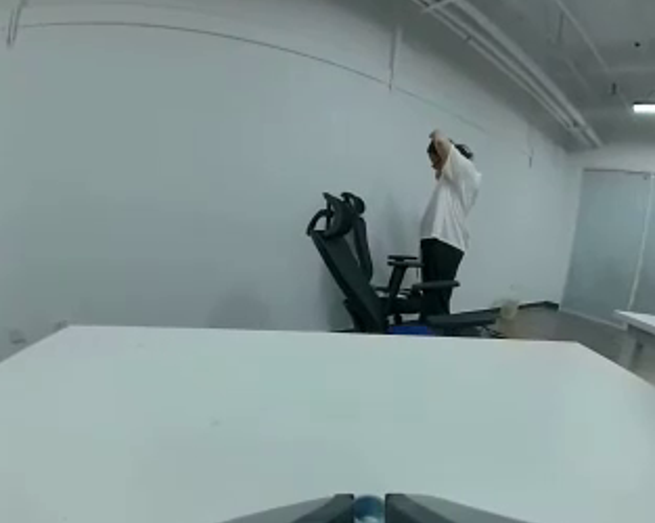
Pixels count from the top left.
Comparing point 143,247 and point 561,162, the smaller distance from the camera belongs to point 143,247.
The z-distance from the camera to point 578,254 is 13.80 meters.
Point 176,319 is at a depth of 7.03 meters.
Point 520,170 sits 12.18 meters from the camera.
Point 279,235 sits 8.07 meters from the camera.
